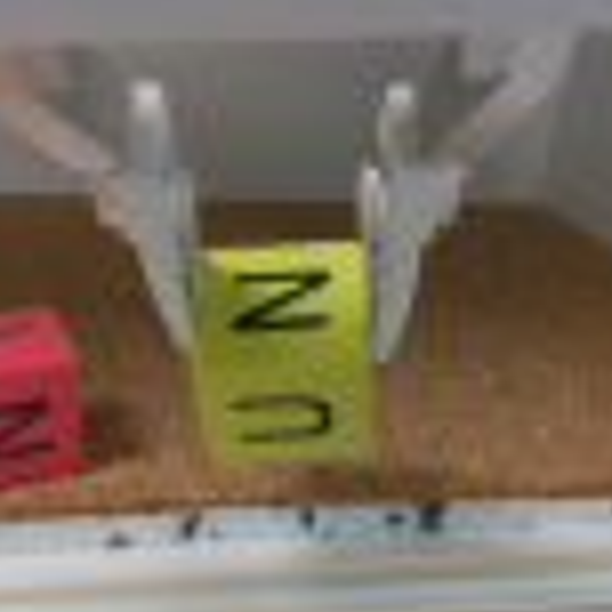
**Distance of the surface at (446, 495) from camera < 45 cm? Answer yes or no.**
Yes

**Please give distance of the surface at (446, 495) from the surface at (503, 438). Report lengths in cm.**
3.9 cm

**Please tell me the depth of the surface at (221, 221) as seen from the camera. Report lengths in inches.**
17.8 in

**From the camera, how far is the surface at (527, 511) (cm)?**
23.5 cm

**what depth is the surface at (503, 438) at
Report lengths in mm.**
259 mm

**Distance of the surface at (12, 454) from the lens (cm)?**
21.6 cm

